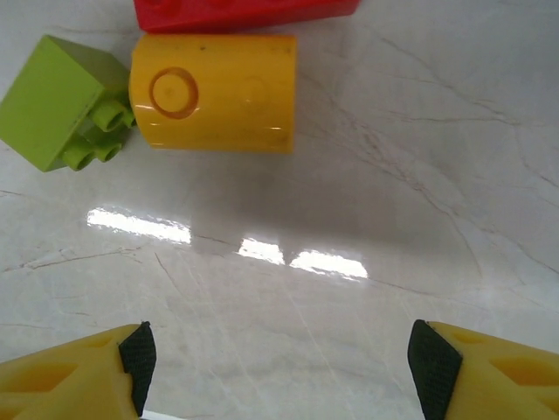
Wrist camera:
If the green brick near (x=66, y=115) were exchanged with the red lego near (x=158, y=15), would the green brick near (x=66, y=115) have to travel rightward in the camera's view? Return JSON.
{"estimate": "yes"}
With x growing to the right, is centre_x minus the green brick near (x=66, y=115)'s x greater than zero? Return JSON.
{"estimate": "yes"}
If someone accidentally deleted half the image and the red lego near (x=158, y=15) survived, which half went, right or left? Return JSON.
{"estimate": "right"}
